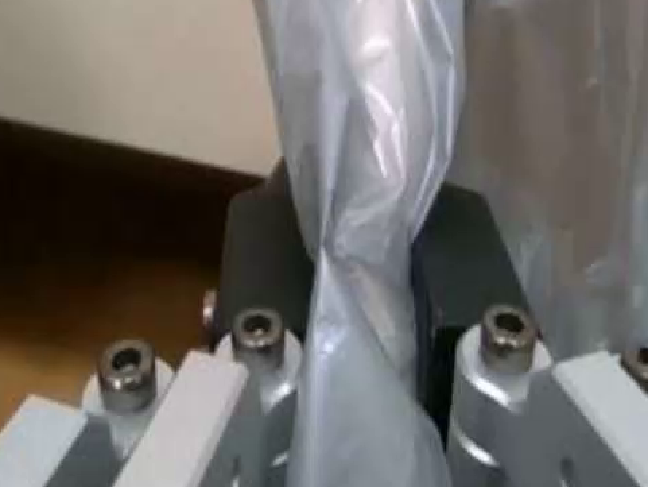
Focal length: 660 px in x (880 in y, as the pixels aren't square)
Question: How far is the point at [38, 362] from where the picture was taken?
Answer: 20 inches

Question: How far back is the point at [169, 300] relative to the point at [186, 70], as seen by the camera?
Answer: 11 inches

Question: how far away is the point at [266, 248] from the camera in this shot
Answer: 4 inches

Question: Which is closer to where the photo was taken from, the point at [193, 440] or the point at [8, 192]?
Answer: the point at [193, 440]

